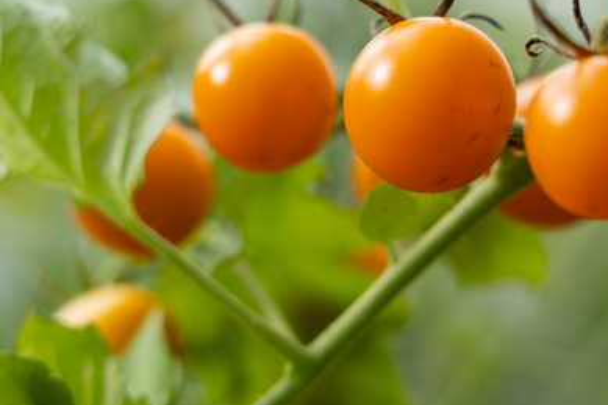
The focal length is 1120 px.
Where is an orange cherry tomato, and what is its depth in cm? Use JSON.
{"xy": [429, 103], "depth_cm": 15.6}
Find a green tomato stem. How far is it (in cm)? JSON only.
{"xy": [422, 255], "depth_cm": 18.2}
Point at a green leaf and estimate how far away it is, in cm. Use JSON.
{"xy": [92, 393], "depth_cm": 19.4}
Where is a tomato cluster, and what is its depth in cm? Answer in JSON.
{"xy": [408, 129], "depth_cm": 15.7}
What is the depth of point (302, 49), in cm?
19.6
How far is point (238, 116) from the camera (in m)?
0.19
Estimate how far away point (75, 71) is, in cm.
19.6
